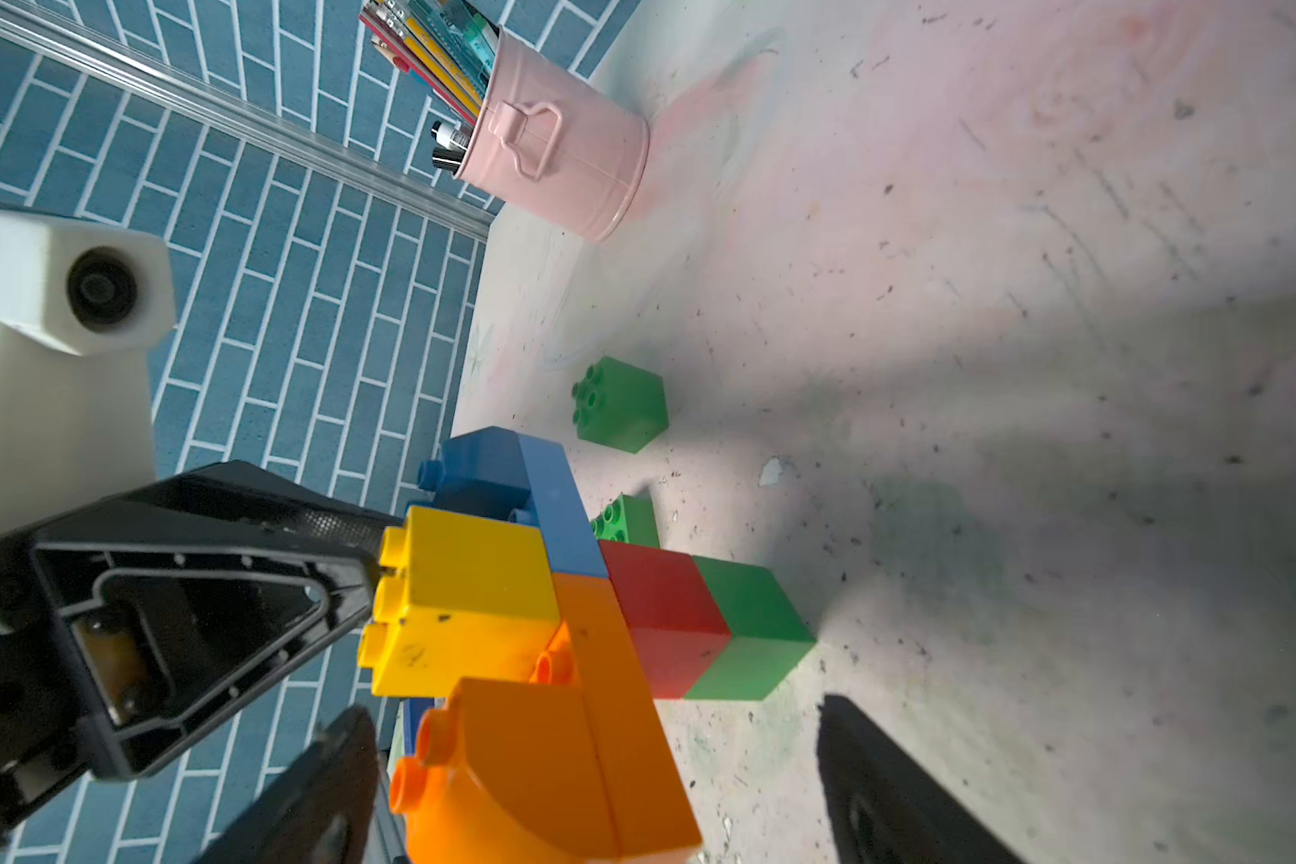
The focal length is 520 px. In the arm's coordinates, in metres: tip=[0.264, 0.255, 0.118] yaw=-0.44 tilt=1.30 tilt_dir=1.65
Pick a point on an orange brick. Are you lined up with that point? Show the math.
Orange brick: at (539, 771)
Spot straight below the gripper: (936, 735)
Offset right in the picture ~ -0.007 m
Offset up in the picture ~ -0.008 m
Picture right, in the arm's axes = (cos(yaw), sin(yaw)) = (cos(-0.44), sin(-0.44)) = (0.905, -0.426)
Picture up, in the arm's axes = (-sin(yaw), cos(yaw)) = (0.426, 0.905)
Move = offset right * picture right + offset up * picture up = -0.007 * (0.905, -0.426) + (-0.008) * (0.426, 0.905) = (-0.010, -0.004) m
Goal = tip + move = (0.264, 0.255) + (-0.010, -0.004) = (0.254, 0.251) m
Distance to move = sqrt((-0.010)**2 + (-0.004)**2) = 0.011 m
Lined up (within 0.02 m)? 0.011 < 0.02, so yes
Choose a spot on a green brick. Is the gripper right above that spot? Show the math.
Green brick: at (746, 625)
Spot straight below the gripper: (936, 735)
Offset right in the picture ~ -0.032 m
Offset up in the picture ~ 0.028 m
Picture right, in the arm's axes = (cos(yaw), sin(yaw)) = (cos(-0.44), sin(-0.44)) = (0.905, -0.426)
Picture up, in the arm's axes = (-sin(yaw), cos(yaw)) = (0.426, 0.905)
Move = offset right * picture right + offset up * picture up = -0.032 * (0.905, -0.426) + 0.028 * (0.426, 0.905) = (-0.017, 0.039) m
Goal = tip + move = (0.264, 0.255) + (-0.017, 0.039) = (0.247, 0.294) m
Distance to move = sqrt((-0.017)**2 + 0.039**2) = 0.043 m
Lined up (within 0.02 m)? 0.043 >= 0.02, so no
